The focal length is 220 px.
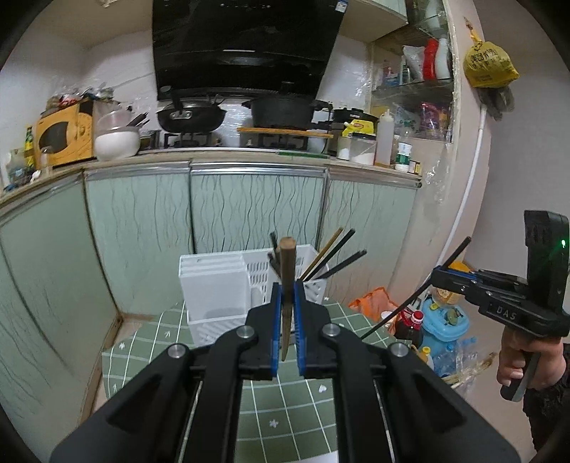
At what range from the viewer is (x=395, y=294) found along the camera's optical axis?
3.126 ft

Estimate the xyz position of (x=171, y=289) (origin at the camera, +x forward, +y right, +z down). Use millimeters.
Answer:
(785, -458, 213)

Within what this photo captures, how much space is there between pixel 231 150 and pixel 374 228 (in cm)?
61.6

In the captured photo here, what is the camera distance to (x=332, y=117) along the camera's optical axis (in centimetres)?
104.7

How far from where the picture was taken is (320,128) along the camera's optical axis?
2.854 feet

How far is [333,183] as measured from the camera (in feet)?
2.36

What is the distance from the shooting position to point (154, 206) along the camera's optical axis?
0.64 m

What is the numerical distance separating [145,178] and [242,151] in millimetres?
335

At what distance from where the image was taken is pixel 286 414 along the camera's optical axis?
0.27 metres

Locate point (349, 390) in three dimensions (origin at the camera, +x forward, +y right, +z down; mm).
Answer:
(50, 19, 45)

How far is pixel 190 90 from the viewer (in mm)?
913

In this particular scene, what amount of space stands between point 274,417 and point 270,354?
30.9 cm

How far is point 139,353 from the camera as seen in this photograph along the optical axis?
31.3 cm

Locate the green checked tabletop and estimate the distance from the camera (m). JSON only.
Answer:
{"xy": [285, 402], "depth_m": 0.288}

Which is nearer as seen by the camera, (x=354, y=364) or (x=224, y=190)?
(x=354, y=364)

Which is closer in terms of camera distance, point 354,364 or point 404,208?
point 354,364

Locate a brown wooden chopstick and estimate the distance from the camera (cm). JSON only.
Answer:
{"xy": [286, 271], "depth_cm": 9.9}

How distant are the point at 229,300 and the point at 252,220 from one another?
435 mm

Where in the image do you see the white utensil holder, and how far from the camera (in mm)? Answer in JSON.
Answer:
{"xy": [214, 289], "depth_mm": 315}

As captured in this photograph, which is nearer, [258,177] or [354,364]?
[354,364]
